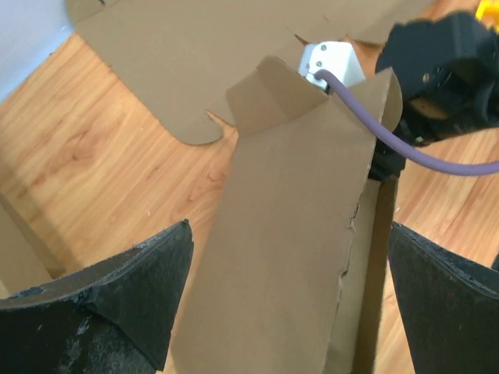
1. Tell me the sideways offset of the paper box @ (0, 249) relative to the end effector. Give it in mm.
299 mm to the left
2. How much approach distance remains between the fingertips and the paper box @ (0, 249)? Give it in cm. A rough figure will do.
9 cm
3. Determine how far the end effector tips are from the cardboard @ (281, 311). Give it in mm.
105 mm
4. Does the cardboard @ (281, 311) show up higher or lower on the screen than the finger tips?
lower
